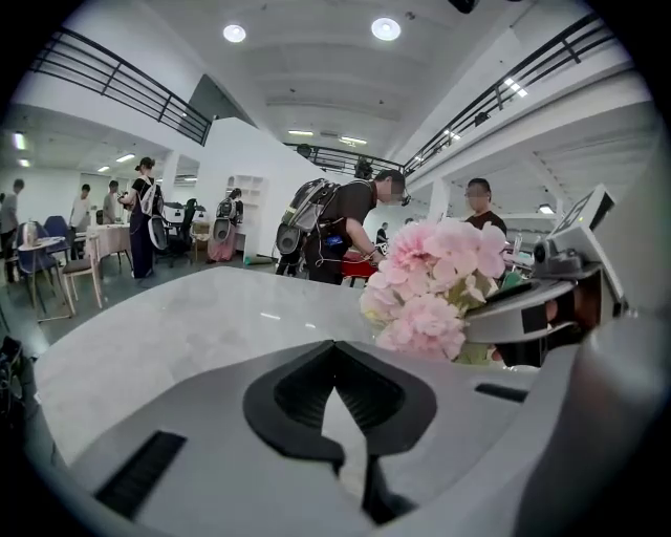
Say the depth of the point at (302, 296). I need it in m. Approximately 0.46 m
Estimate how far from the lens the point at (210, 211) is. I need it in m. Approximately 3.15 m
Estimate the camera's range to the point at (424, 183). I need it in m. Approximately 2.97 m
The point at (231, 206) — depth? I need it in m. Approximately 2.61 m
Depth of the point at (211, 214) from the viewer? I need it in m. Approximately 3.17 m
